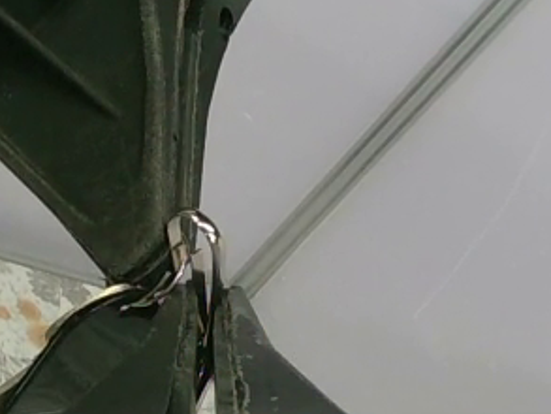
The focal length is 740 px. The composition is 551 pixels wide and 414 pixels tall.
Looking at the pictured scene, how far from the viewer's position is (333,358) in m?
0.993

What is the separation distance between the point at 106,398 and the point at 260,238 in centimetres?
101.0

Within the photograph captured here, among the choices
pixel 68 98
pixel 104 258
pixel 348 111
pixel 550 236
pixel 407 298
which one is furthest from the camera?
pixel 348 111

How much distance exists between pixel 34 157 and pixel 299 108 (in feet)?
2.703

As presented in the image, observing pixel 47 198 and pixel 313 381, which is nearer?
pixel 47 198

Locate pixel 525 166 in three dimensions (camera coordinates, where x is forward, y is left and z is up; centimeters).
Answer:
(88.3, -28.9, 4.7)

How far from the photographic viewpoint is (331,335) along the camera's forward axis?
1.007m

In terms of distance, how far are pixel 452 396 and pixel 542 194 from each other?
0.250 m

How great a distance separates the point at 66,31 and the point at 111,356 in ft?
0.259

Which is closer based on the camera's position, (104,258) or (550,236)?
(104,258)

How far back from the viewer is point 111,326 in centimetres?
14.1

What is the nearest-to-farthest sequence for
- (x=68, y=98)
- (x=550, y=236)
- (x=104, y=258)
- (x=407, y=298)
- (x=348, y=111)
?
(x=104, y=258), (x=68, y=98), (x=550, y=236), (x=407, y=298), (x=348, y=111)

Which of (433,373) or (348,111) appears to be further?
(348,111)

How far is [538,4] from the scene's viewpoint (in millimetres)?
936

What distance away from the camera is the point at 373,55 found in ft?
3.127

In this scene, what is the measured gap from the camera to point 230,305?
13.1 centimetres

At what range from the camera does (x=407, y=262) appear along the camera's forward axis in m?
0.957

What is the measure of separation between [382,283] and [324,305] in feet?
0.322

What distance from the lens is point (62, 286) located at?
890 millimetres

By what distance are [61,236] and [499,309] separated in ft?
1.771

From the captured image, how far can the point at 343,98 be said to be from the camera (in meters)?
0.982

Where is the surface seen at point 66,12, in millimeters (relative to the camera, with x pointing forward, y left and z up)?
(175, 51, 47)

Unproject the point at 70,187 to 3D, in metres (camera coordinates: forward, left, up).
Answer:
(0.147, 0.042, 0.004)
